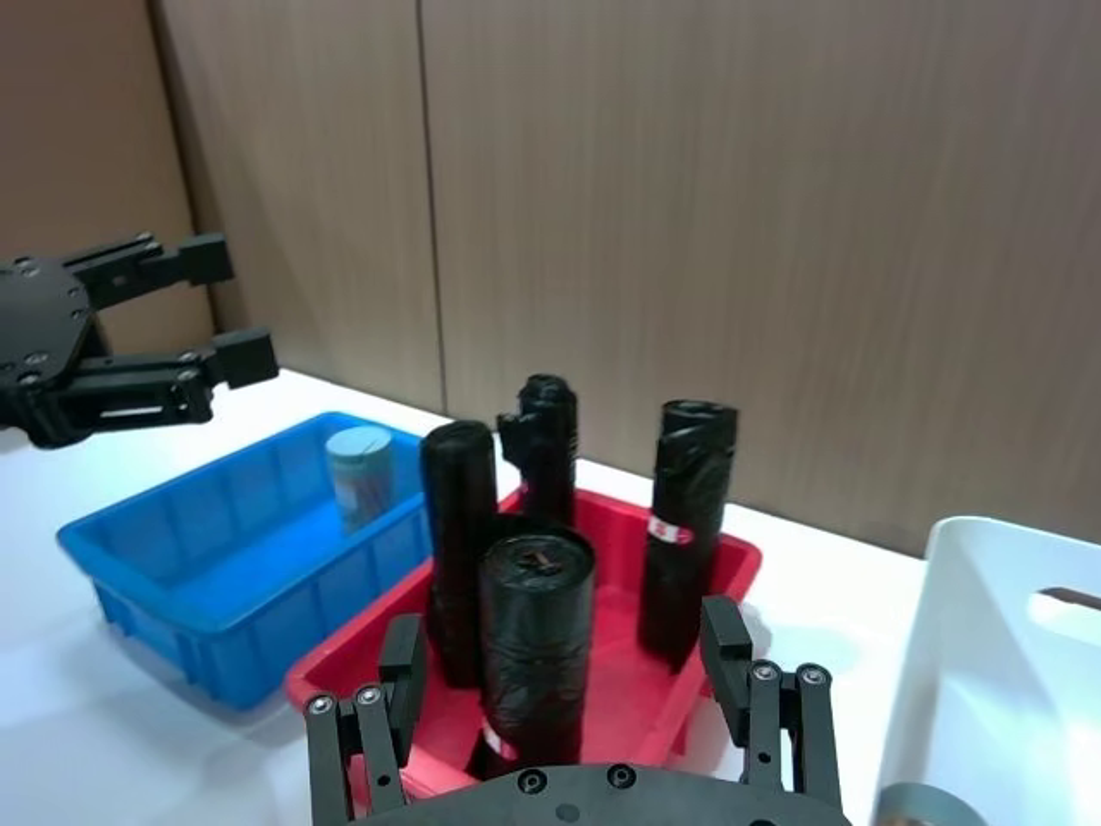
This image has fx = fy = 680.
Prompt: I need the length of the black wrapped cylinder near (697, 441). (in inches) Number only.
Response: 6.6

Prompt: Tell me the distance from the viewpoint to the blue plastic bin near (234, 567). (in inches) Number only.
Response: 20.4

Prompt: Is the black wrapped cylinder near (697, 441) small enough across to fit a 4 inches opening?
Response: yep

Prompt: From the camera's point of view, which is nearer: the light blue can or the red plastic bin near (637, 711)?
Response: red plastic bin

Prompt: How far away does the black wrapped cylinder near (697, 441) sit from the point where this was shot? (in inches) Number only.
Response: 15.0

